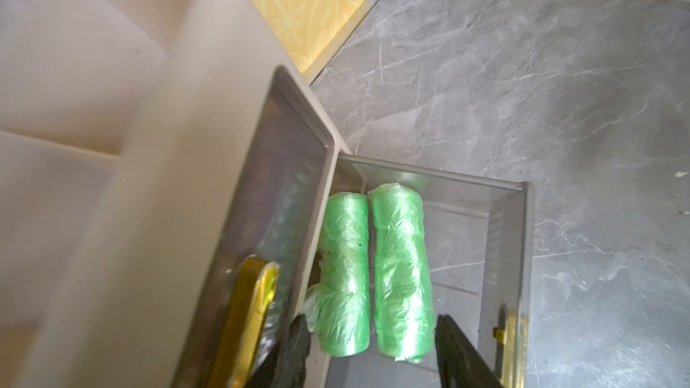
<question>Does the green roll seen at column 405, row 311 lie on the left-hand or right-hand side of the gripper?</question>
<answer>Right.</answer>
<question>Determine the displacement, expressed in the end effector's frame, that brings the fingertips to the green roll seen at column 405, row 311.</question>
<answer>23 millimetres right / 51 millimetres down / 47 millimetres forward.</answer>
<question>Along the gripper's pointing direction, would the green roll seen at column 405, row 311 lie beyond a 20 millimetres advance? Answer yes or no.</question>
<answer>Yes.</answer>
